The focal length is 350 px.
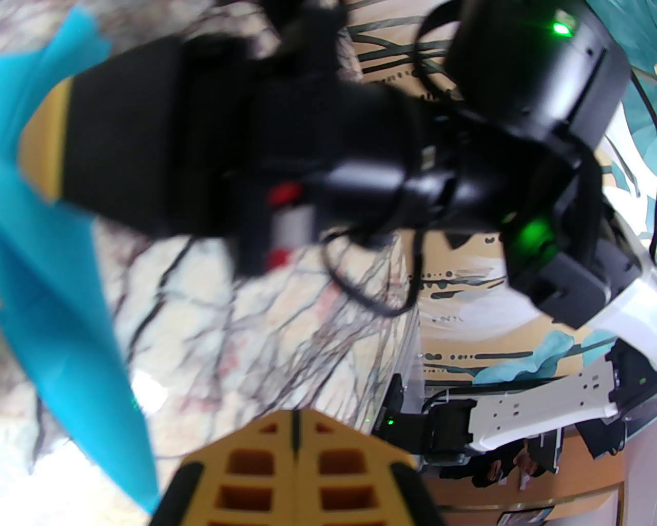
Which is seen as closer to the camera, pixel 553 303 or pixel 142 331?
pixel 553 303

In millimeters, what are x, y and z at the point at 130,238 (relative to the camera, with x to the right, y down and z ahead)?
(-74, -7, 138)

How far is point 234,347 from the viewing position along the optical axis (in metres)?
0.194

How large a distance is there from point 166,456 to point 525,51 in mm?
222

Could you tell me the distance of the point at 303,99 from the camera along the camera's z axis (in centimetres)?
6.7

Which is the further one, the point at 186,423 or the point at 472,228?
the point at 186,423

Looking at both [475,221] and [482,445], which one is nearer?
[475,221]

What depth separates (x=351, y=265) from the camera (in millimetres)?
361

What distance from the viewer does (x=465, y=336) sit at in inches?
26.06

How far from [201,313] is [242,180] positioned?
119 millimetres

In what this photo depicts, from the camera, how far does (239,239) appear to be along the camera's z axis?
0.073 m

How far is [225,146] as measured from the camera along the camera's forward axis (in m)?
0.081

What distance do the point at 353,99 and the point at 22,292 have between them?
12.9 centimetres

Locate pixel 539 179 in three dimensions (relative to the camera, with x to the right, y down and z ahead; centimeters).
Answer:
(9.7, -3.0, 10.8)

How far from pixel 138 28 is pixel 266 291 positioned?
7.18 inches

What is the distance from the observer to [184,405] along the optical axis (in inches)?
6.09

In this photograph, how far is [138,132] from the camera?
0.076m

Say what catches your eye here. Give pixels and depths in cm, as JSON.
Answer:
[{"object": "plane", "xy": [62, 308], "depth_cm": 10.3}]
